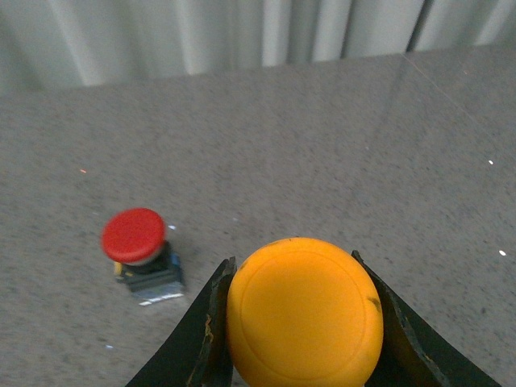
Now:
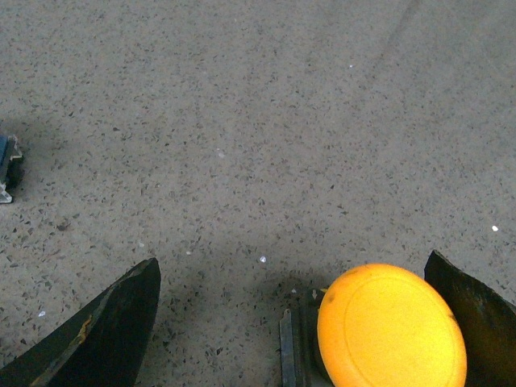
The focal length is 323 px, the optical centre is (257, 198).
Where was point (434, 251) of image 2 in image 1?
on the gripper
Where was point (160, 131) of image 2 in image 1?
[253, 228]
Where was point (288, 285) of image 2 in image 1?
hidden
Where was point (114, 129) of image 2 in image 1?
[225, 233]
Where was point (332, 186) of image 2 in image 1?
[376, 244]
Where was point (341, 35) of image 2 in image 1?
[353, 123]
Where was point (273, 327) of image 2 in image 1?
hidden
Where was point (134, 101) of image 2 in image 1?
[231, 210]
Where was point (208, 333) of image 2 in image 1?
hidden
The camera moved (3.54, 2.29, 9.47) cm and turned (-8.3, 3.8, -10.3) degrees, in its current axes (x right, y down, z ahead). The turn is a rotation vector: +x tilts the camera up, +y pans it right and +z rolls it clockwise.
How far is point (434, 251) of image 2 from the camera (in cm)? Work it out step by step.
Same point in image 1: it moves with the camera, so can't triangulate
Depth: about 9.7 cm
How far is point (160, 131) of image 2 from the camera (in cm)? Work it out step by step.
Same point in image 1: (253, 228)
Lens distortion: small
Without the rotation = (253, 228) rotated by (8.3, -3.8, 10.3) degrees = (231, 178)
Parallax in x = 231 - 160 = 71 px
Pixels from centre = 231 - 257 = -26 px
Depth = (focal length * move right - pixels from centre * move ahead) / parallax = (323 * 3.54 - (-26) * 9.47) / 71 = (1143.42 - (-246.22)) / 71 = 1389.64 / 71 = 19.6 cm
